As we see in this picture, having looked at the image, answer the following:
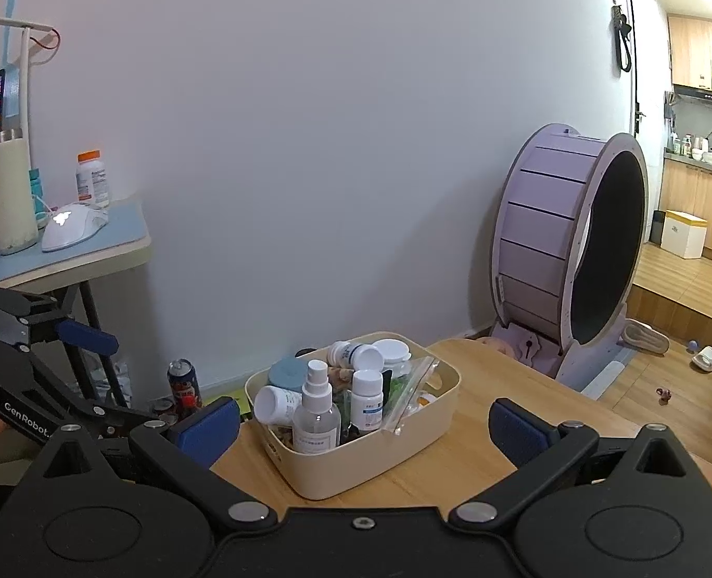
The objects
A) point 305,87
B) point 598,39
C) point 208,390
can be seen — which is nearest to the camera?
point 305,87

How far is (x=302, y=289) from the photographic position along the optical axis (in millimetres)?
984

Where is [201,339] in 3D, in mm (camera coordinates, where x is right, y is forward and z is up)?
(-369, 871, -117)

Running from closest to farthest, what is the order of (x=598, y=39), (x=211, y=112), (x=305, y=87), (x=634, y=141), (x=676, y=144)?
1. (x=211, y=112)
2. (x=305, y=87)
3. (x=634, y=141)
4. (x=598, y=39)
5. (x=676, y=144)

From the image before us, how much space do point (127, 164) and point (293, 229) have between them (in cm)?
42.1

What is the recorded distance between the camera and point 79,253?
31.9cm

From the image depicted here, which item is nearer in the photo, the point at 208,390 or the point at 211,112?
the point at 211,112

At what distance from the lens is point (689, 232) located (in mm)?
2069

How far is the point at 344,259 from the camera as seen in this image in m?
1.02

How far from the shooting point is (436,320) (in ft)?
4.29

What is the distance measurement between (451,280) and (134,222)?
1035 millimetres

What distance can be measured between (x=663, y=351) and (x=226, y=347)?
1752 millimetres

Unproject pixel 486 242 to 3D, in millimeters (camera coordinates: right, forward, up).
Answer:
(461, 1319, 167)

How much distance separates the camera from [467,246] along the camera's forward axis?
1.27m

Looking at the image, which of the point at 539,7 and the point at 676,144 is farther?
the point at 676,144

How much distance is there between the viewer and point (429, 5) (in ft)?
2.88

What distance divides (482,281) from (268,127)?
0.94 m

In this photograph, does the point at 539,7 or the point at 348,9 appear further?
the point at 539,7

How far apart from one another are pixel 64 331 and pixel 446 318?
122.5 centimetres

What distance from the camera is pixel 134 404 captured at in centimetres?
81.0

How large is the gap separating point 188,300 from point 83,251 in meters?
0.52

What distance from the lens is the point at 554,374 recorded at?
1123mm

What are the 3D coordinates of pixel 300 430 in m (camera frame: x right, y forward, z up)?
(-0.043, 0.281, -0.108)
